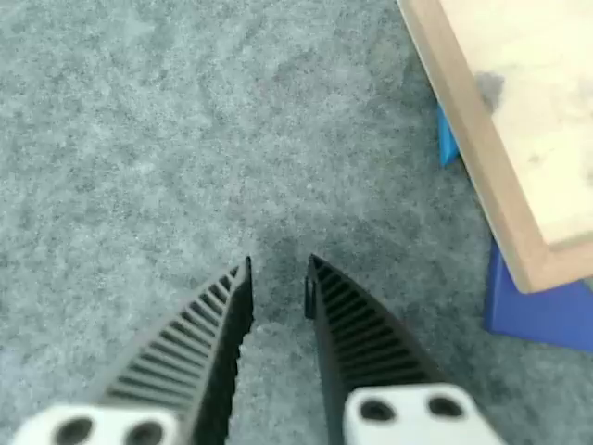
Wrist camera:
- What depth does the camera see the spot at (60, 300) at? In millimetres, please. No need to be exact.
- It's 157 millimeters away.
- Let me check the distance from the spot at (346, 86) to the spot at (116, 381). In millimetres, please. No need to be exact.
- 130 millimeters
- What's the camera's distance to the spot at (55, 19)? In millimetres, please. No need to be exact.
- 181 millimeters.
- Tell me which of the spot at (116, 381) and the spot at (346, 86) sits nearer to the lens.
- Should be the spot at (116, 381).
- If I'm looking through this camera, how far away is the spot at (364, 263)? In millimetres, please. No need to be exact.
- Estimated at 150 millimeters.
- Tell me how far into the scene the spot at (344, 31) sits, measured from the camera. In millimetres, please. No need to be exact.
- Estimated at 170 millimeters.
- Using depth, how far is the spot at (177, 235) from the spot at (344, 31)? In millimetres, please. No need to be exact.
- roughly 105 millimeters
